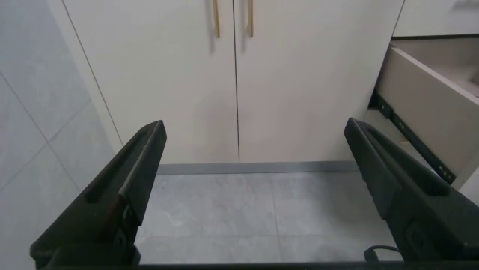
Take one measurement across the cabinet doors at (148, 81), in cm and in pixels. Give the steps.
Physical size: about 39.9 cm
Edges: (97, 82), (235, 80)
Size in the image = sqrt((235 - 97)^2 + (82 - 80)^2) = 138 px
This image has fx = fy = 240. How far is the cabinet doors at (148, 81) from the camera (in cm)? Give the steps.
Distance = focal length * physical size / size in the image = 240 * 39.9 / 138 = 69.4 cm
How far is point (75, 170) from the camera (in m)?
0.642
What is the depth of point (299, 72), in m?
0.681
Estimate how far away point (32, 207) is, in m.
0.503
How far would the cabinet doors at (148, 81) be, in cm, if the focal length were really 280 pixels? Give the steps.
Distance = focal length * physical size / size in the image = 280 * 39.9 / 138 = 81.0 cm
